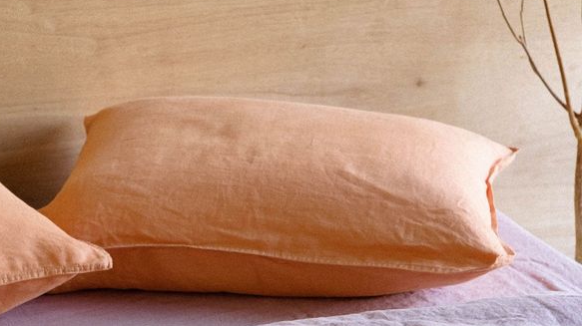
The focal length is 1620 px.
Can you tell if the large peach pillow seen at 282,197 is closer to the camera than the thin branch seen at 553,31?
yes

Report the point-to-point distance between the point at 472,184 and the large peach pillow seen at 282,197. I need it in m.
0.29 meters

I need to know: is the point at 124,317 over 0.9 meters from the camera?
yes

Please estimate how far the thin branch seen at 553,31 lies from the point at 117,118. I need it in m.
0.79 meters

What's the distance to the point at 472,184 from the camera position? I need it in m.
2.36 meters

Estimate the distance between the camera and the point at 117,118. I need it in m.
2.48 meters

